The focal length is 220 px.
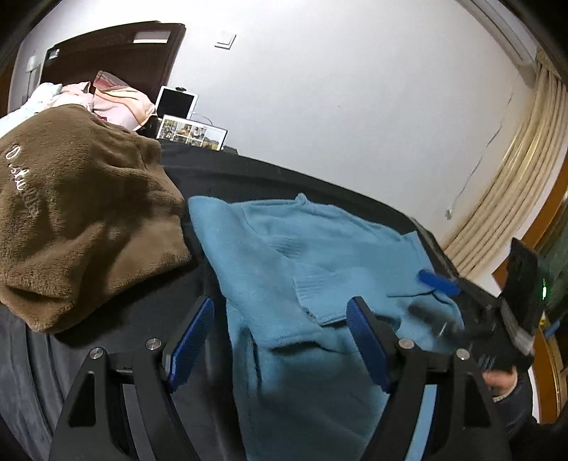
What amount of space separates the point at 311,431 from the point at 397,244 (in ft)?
1.425

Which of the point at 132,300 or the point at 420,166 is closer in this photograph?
the point at 132,300

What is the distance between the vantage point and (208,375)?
158 mm

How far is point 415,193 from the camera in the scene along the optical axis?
114.5cm

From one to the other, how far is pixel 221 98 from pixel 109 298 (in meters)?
1.114

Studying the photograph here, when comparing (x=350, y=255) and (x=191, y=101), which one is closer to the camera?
(x=350, y=255)

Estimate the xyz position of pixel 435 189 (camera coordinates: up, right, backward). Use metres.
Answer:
(0.364, 0.973, -1.101)

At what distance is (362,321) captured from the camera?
9.3 cm

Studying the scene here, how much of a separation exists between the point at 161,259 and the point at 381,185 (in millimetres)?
1240

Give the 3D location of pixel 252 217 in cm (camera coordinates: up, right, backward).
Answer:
(4.5, -3.8, -32.1)

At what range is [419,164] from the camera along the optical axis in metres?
1.030

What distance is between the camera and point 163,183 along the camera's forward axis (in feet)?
0.800

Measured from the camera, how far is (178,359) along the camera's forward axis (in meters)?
0.069

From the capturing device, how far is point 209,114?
0.962 metres

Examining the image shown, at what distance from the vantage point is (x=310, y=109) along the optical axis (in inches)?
36.62

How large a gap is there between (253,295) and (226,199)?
21.0 centimetres

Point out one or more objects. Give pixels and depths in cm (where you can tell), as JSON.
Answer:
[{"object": "blue sweater", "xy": [312, 248], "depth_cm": 32.9}, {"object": "brown blanket", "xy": [82, 220]}, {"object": "dark-covered bed", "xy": [249, 170], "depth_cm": 46.7}]

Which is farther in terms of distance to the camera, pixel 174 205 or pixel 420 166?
pixel 420 166
